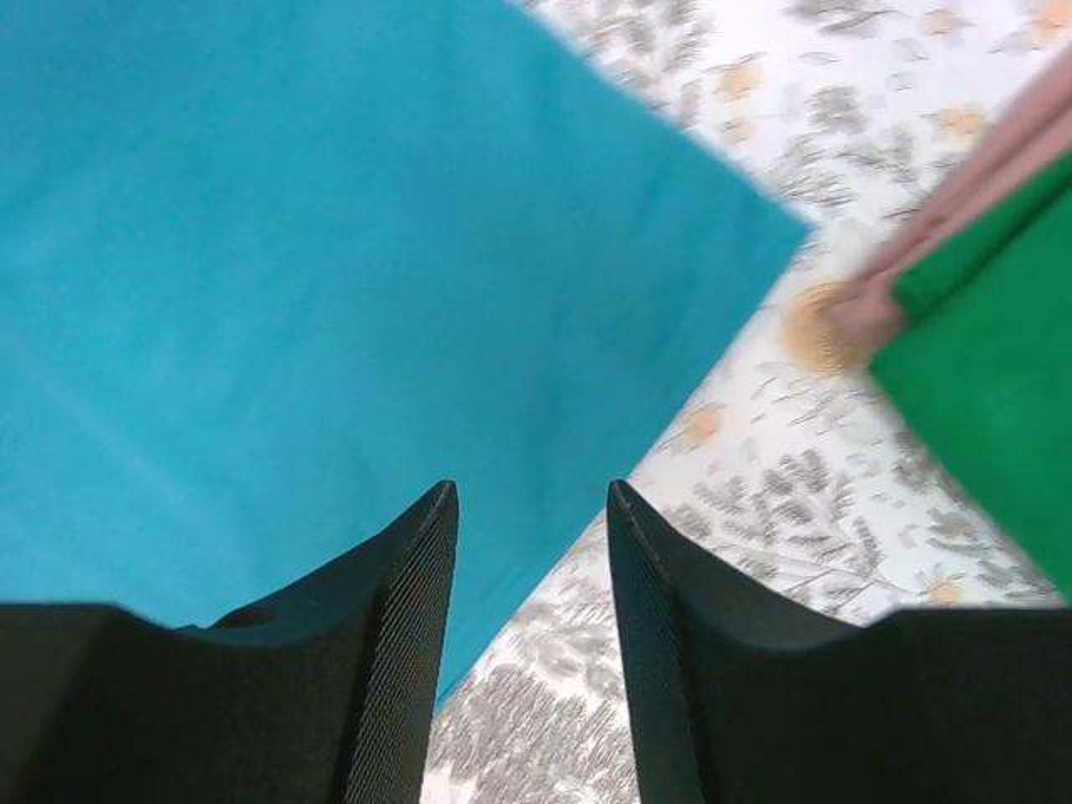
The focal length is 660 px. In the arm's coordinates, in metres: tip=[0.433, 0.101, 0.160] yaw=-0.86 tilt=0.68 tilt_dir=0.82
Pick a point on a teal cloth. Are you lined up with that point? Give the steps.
Teal cloth: at (340, 255)
Where the gripper would land if lowered vertically: (563, 386)
Offset right in the image ≈ -0.099 m
Offset up in the image ≈ 0.057 m
Image right, in the arm's axes = (cos(yaw), sin(yaw)) = (cos(-0.86), sin(-0.86)) = (0.652, -0.758)
Image up, in the arm's axes = (-sin(yaw), cos(yaw)) = (0.758, 0.652)
Move = offset right × image right + offset up × image up = -0.099 × (0.652, -0.758) + 0.057 × (0.758, 0.652) = (-0.021, 0.112) m
Target = tip + move = (0.433, 0.101) + (-0.021, 0.112) = (0.412, 0.213) m
Length of the move = √((-0.021)² + 0.112²) = 0.114 m
Lined up (within 0.02 m)? 0.114 ≥ 0.02, so no
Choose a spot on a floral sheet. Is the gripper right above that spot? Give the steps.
Floral sheet: at (846, 101)
Where the gripper would land if lowered vertically: (563, 386)
Offset right in the image ≈ 0.111 m
Offset up in the image ≈ 0.118 m
Image right, in the arm's axes = (cos(yaw), sin(yaw)) = (cos(-0.86), sin(-0.86)) = (0.652, -0.758)
Image up, in the arm's axes = (-sin(yaw), cos(yaw)) = (0.758, 0.652)
Move = offset right × image right + offset up × image up = 0.111 × (0.652, -0.758) + 0.118 × (0.758, 0.652) = (0.162, -0.007) m
Target = tip + move = (0.433, 0.101) + (0.162, -0.007) = (0.595, 0.094) m
Length of the move = √(0.162² + (-0.007)²) = 0.162 m
Lined up (within 0.02 m)? 0.162 ≥ 0.02, so no
